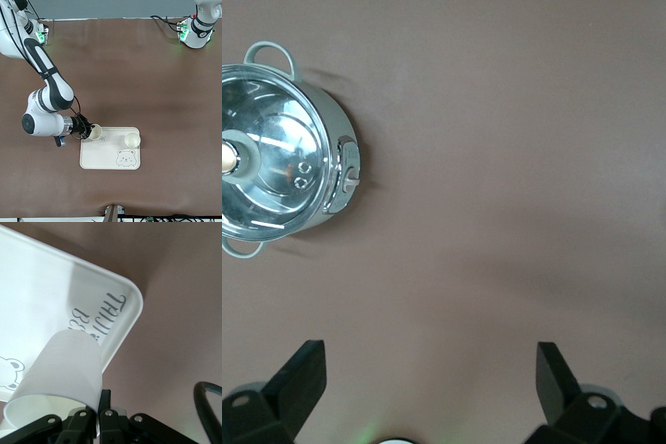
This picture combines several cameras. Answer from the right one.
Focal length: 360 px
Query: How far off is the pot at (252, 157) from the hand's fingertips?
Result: 0.419 m from the fingertips.
